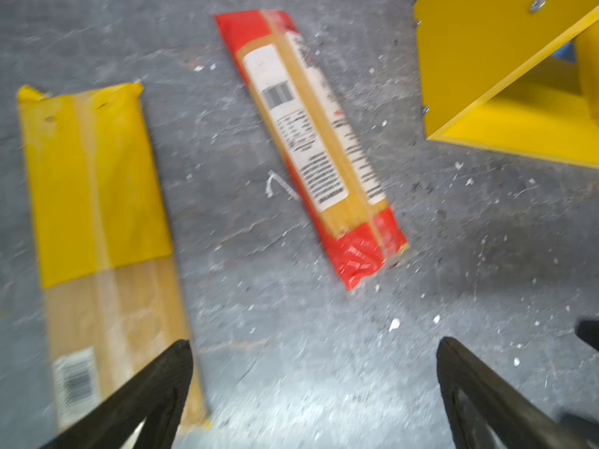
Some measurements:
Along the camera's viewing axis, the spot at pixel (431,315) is 268 mm out.
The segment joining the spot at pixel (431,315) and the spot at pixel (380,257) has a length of 93 mm.
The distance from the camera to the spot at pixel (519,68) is 194 mm.
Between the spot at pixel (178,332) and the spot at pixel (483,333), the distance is 312 mm.
